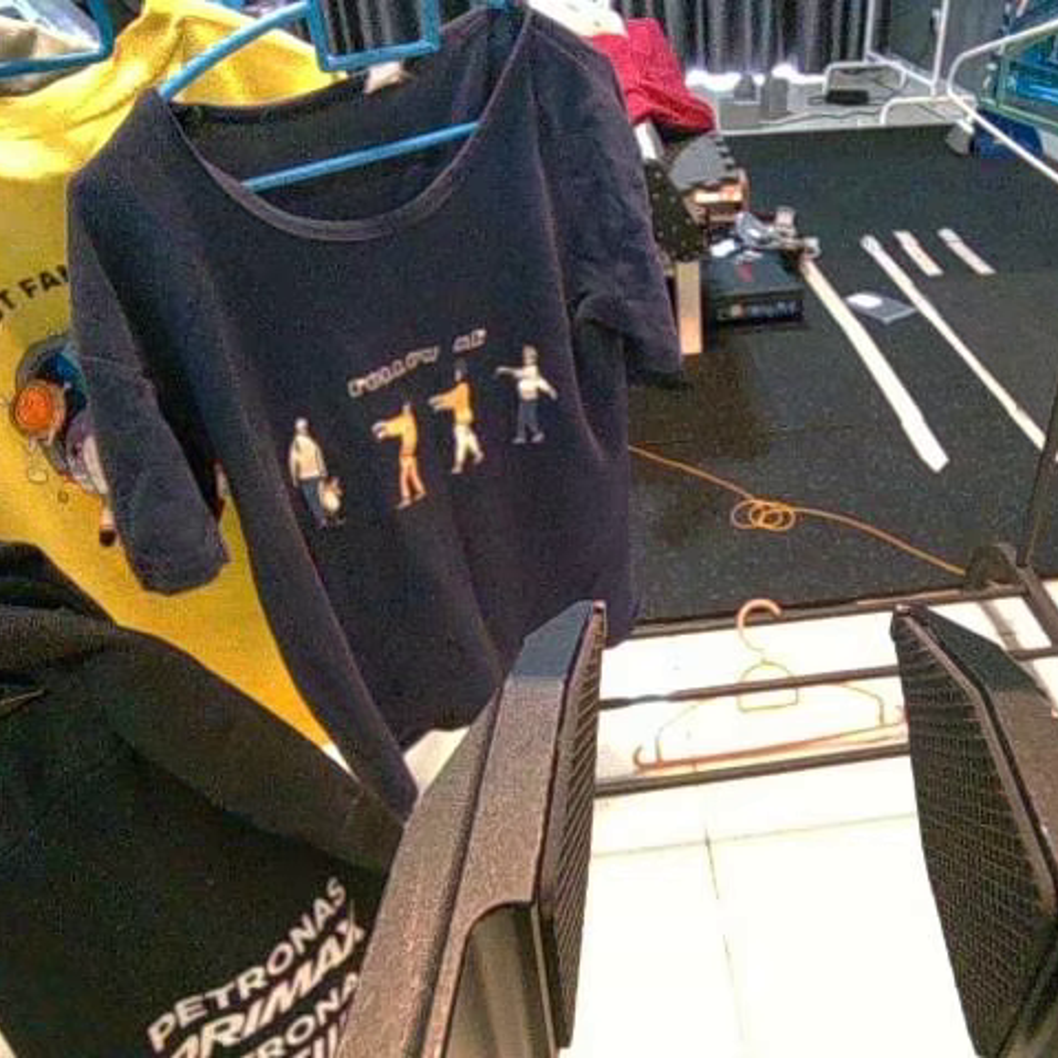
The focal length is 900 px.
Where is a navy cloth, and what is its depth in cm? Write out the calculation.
Pixel: (322, 336)
Endpoints: (111, 480), (675, 339)
Apparent size = √((675 − 111)² + (480 − 339)²) = 581 px
Real size ≈ 36.3 cm
Depth = focal length × real size / apparent size = 900 × 36.3 / 581 = 56.2 cm
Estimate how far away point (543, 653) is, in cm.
9.7
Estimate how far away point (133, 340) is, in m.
0.446
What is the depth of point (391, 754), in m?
0.677
